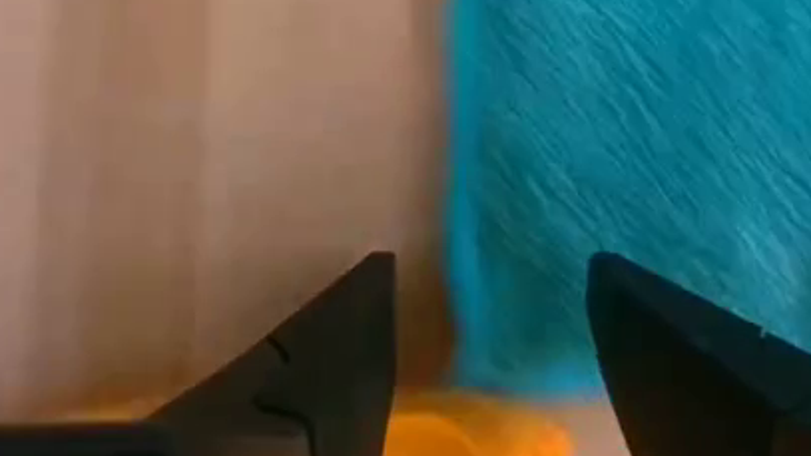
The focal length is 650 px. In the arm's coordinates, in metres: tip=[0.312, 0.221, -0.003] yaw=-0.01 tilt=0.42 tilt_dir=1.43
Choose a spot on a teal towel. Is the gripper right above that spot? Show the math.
Teal towel: pixel (772, 70)
Where the gripper would land: (505, 278)
Gap right in the image ~ 0.052 m
Gap up in the image ~ 0.039 m
Image right, in the arm's axes = (cos(yaw), sin(yaw)) = (cos(-0.01), sin(-0.01)) = (1.000, -0.010)
Image up, in the arm's axes = (-sin(yaw), cos(yaw)) = (0.010, 1.000)
Move = gap right * image right + gap up * image up = 0.052 * (1.000, -0.010) + 0.039 * (0.010, 1.000) = (0.052, 0.038) m
New position = tip + move = (0.312, 0.221) + (0.052, 0.038) = (0.364, 0.259) m
Length of the move = sqrt(0.052**2 + 0.038**2) = 0.064 m
Lined up (within 0.02 m)? 0.064 >= 0.02, so no
